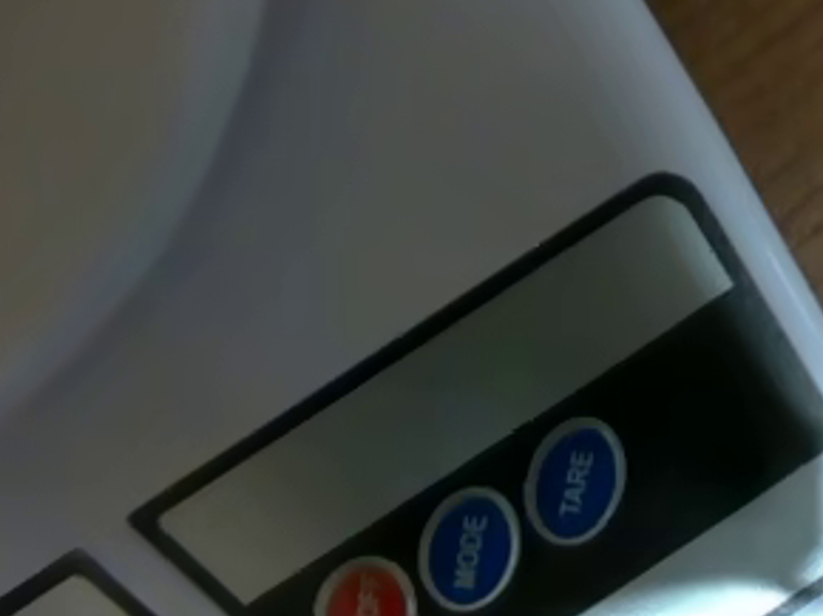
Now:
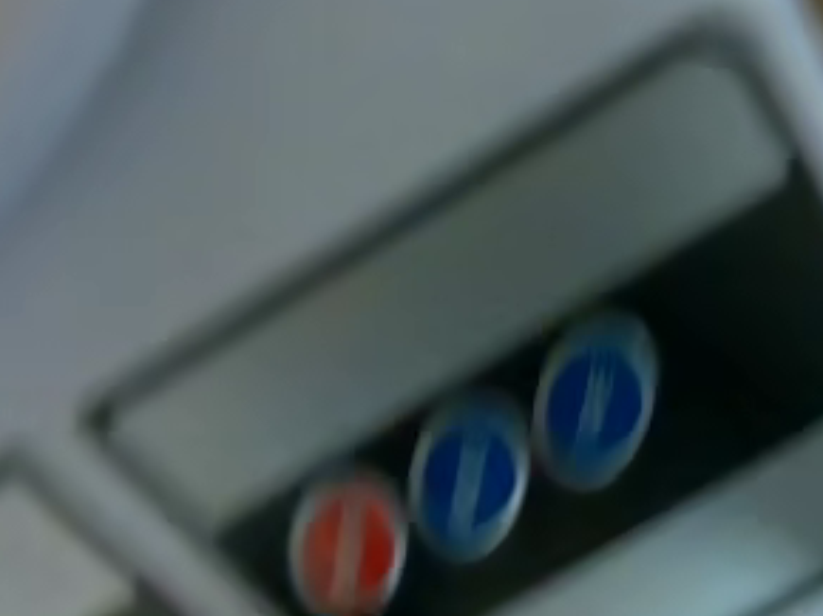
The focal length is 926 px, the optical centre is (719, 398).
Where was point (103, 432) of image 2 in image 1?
[152, 533]
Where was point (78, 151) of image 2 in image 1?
[139, 295]
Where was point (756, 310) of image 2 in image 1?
[706, 398]
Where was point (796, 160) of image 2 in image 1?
[735, 277]
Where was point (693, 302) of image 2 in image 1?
[655, 394]
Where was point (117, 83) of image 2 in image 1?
[174, 239]
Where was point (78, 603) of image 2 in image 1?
out of view
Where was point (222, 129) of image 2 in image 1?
[261, 272]
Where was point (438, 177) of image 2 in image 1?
[442, 303]
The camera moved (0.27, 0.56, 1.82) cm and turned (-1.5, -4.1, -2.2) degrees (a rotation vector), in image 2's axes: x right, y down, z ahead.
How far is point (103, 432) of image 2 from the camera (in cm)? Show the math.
Match in image 1: (152, 533)
Lens distortion: too large to triangulate
Depth by eye ~ 8.2 cm
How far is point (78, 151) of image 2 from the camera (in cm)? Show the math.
Match in image 1: (139, 295)
Lens distortion: too large to triangulate
Depth by eye ~ 7.4 cm
